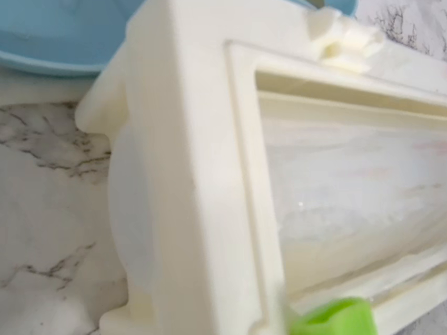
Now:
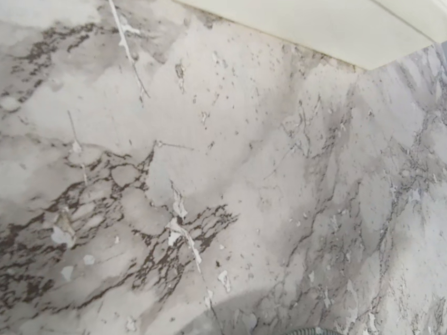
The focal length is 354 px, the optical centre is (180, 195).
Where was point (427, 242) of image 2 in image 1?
out of view
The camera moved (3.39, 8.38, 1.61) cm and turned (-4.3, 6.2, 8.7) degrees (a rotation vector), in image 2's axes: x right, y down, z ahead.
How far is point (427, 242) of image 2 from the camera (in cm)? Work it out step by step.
Match in image 1: out of view, so can't triangulate
Estimated depth ≈ 35.7 cm
